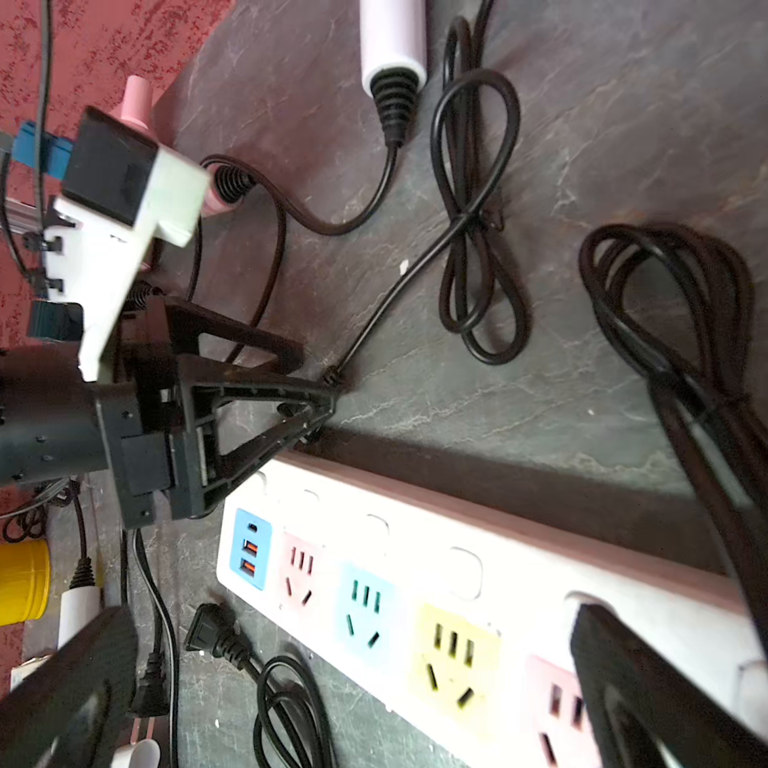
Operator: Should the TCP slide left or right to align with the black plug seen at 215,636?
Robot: Hmm, left.
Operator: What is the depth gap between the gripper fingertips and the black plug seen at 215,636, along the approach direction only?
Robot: About 12.3 centimetres.
